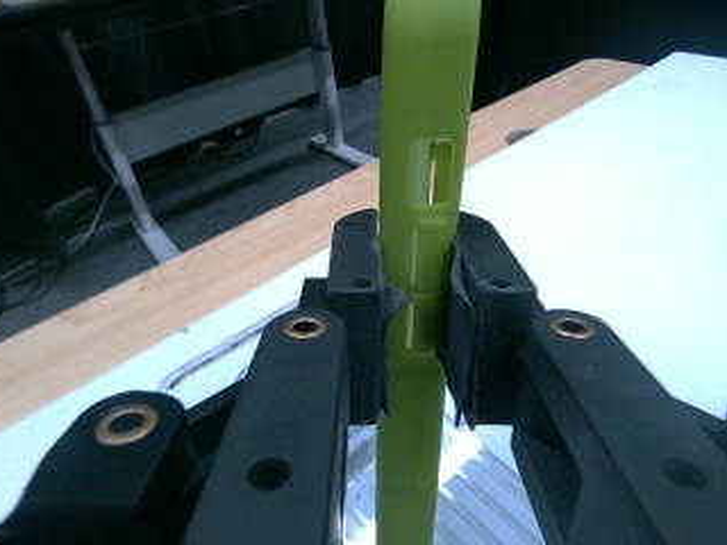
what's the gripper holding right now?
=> it's holding a long, flat green object with a small slot in it.
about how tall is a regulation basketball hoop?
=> the rim of a regulation basketball hoop is 10 feet off the ground.
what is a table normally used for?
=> it's normally used for putting things on, like when working or eating.
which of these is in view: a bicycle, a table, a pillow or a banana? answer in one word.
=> table
Which lies at the greater depth: the point at (428, 171) or the spot at pixel (171, 307)?
=> the spot at pixel (171, 307)
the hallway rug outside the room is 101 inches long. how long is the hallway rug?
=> 101 inches
